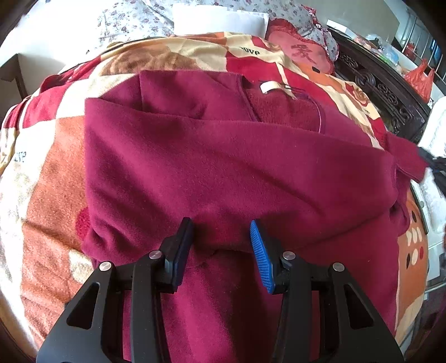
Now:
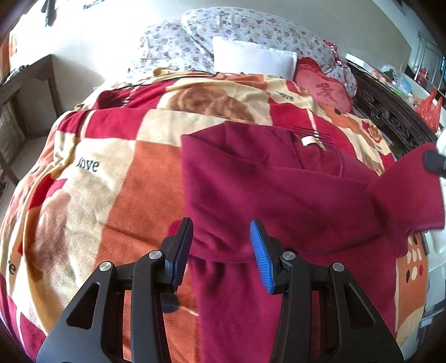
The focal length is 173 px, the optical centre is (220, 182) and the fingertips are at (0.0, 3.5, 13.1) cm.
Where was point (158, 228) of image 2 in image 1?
[67, 219]
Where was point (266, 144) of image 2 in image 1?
[201, 92]
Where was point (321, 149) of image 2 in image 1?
[290, 97]
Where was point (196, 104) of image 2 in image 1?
[130, 66]
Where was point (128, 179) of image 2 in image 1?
[45, 164]
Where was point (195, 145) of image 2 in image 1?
[95, 108]
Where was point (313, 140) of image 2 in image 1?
[277, 86]
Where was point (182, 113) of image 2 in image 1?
[106, 77]
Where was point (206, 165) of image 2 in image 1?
[107, 130]
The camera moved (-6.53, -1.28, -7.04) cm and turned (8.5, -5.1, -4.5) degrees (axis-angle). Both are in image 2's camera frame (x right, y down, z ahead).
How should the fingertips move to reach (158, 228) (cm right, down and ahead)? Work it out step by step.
Match in image 1: (67, 219)
Lens distortion: too large to triangulate
Depth by eye ~ 18.8 cm
Right of the camera ~ -7.3 cm
Down from the camera ~ 5.3 cm
From the fingertips = (right, down, depth) - fingertips = (-7.3, 5.3, 18.8) - (0.0, 3.5, 13.1) = (-7.3, 1.8, 5.7) cm
Between the fingers? no
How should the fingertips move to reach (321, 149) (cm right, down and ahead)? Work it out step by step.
Match in image 1: (290, 97)
Lens distortion: too large to triangulate
Depth by eye ~ 25.6 cm
Right of the camera ~ 17.4 cm
Down from the camera ~ -5.7 cm
From the fingertips = (right, down, depth) - fingertips = (17.4, -5.7, 25.6) - (0.0, 3.5, 13.1) = (17.4, -9.2, 12.5) cm
Between the fingers? no
